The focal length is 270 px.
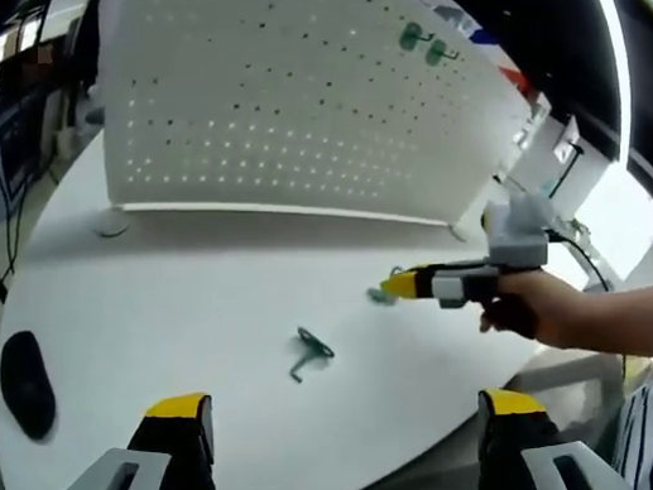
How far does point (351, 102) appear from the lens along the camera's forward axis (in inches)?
12.76

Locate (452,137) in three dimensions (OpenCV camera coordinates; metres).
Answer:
(0.222, -0.200, 0.419)

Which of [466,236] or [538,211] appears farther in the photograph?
[466,236]

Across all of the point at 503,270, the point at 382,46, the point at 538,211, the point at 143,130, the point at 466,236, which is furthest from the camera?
the point at 466,236

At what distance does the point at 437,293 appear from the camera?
0.25 meters

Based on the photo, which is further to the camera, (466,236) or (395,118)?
(466,236)

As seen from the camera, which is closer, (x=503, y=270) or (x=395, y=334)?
(x=503, y=270)

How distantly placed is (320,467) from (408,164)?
1.468ft

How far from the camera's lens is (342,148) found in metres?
0.37

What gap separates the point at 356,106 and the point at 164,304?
0.33 m

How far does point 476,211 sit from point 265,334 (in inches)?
33.81

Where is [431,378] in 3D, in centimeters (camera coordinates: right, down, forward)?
(12.2, 15.5, 27.0)

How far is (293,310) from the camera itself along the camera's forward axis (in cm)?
28.6

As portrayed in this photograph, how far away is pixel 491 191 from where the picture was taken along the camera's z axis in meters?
1.30

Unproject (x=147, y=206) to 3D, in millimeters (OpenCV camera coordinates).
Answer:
(-251, -59, 314)

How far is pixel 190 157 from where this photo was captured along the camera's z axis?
297mm

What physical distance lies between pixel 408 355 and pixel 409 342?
1.9 cm

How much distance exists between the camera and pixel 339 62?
277 millimetres

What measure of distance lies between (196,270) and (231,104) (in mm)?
197

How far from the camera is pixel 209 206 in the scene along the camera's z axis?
0.36 m

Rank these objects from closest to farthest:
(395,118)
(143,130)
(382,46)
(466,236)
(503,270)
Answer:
1. (503,270)
2. (143,130)
3. (382,46)
4. (395,118)
5. (466,236)

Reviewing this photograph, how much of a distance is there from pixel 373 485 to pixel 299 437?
3.21 inches

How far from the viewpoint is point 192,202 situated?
34.4 cm
